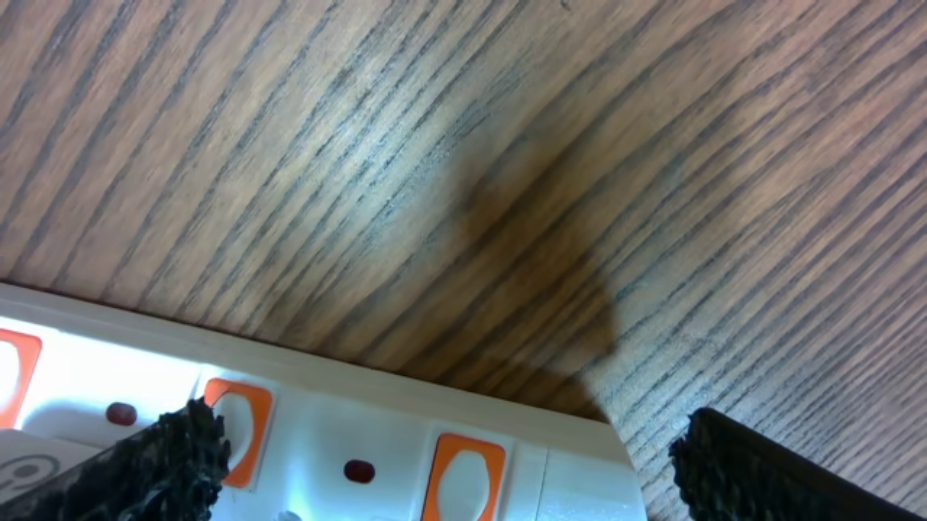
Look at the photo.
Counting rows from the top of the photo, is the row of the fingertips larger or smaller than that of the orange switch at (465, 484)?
smaller
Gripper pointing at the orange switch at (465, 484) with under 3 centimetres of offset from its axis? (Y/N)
Y
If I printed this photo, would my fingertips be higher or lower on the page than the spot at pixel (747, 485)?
higher
